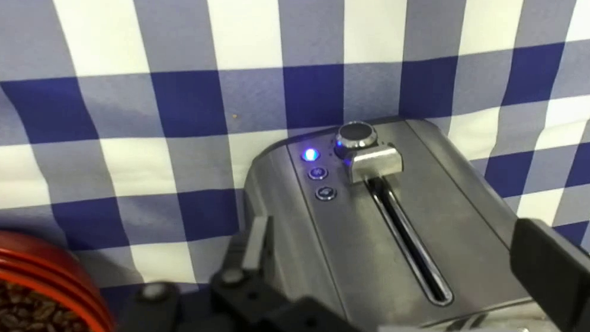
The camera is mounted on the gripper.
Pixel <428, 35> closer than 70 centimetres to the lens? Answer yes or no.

Yes.

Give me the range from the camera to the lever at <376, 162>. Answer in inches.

9.3 inches.

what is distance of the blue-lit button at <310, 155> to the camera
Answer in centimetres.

26.4 centimetres.

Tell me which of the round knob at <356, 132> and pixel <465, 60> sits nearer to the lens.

The round knob at <356, 132>.

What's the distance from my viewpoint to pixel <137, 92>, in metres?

0.277 metres.

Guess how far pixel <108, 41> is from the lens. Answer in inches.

10.3 inches.

